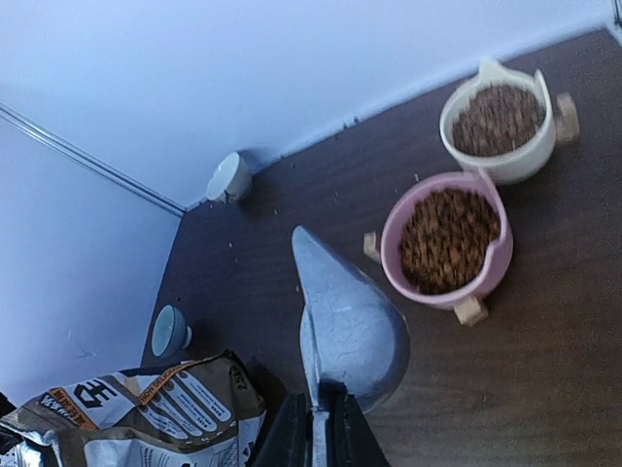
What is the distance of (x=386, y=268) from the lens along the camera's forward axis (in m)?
0.31

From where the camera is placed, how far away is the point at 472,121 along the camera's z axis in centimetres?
32.5

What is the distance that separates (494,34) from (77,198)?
1050 mm

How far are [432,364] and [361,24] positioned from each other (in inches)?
17.67

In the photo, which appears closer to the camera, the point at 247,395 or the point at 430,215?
the point at 430,215

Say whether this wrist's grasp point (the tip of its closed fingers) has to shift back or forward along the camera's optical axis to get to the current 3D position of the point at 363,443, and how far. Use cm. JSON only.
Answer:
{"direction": "back", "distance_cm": 2.8}

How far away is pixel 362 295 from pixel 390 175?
360 millimetres

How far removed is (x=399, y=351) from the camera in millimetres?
98

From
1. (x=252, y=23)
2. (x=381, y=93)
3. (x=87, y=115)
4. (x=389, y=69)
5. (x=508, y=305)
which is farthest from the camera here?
(x=87, y=115)

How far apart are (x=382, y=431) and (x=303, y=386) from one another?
0.12m

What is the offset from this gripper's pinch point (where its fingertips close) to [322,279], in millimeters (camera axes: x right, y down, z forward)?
(0, -39, 13)

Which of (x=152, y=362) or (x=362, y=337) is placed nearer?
(x=362, y=337)

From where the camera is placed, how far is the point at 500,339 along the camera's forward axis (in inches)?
9.99

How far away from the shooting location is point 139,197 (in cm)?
93.5

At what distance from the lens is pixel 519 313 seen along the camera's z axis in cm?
25.1

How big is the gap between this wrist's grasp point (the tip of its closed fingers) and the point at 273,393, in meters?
0.36

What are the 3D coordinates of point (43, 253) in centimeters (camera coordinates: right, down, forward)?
(-73.1, 5.8, 67.2)

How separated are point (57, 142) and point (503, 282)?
1.09 m

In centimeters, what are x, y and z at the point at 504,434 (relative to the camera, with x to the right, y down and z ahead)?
(15.9, 17.0, 21.0)

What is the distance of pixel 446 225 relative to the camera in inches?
11.45

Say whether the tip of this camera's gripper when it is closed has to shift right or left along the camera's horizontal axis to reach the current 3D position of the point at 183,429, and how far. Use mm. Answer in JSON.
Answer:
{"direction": "left", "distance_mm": 151}

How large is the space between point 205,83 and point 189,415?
547 millimetres

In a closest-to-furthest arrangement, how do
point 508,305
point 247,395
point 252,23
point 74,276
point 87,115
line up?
point 508,305
point 247,395
point 252,23
point 87,115
point 74,276

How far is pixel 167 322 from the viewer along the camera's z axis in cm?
63.5

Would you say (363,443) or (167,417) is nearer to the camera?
(363,443)

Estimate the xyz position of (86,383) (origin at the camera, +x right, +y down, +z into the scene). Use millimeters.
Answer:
(-263, 174, 287)

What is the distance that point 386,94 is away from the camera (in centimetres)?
52.0
